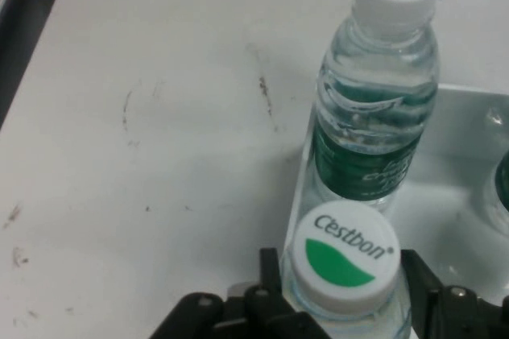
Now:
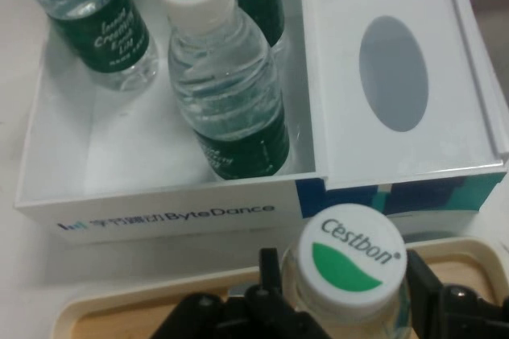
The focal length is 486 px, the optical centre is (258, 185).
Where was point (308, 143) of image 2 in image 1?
out of view
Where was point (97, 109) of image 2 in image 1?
hidden
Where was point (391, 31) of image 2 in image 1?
out of view
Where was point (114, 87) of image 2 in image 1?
hidden
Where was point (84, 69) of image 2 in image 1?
[316, 181]
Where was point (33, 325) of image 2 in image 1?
out of view
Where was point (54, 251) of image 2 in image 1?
out of view
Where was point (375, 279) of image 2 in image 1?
moved
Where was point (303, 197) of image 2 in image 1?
out of view
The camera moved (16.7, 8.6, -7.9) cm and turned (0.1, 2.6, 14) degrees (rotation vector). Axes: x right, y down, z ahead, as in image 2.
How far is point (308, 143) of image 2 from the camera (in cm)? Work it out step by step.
In image 1: out of view, so can't triangulate
Estimated depth ≈ 37.2 cm
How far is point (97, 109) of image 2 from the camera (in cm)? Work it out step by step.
In image 1: hidden, so can't triangulate
Estimated depth ≈ 42.2 cm
